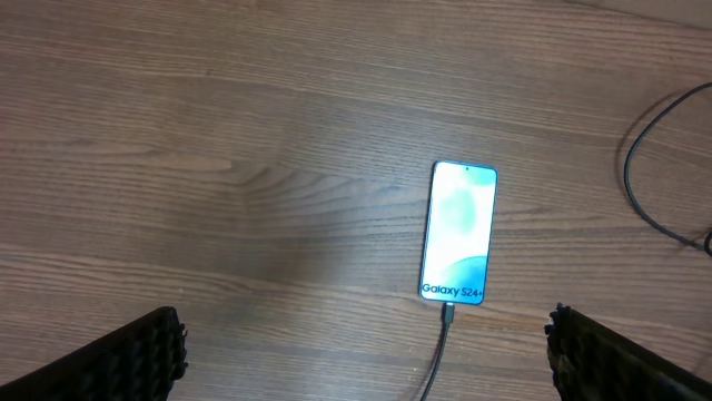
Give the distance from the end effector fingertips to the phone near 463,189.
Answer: The fingertips are 34 cm from the phone near 463,189.
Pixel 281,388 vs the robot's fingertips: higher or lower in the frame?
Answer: In the frame, pixel 281,388 appears lower than the robot's fingertips.
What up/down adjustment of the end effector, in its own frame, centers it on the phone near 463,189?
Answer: The up/down move of the end effector in its own frame that lines it up with the phone near 463,189 is 10 cm down.
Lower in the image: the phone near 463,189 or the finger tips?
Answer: The finger tips are lower in the image.
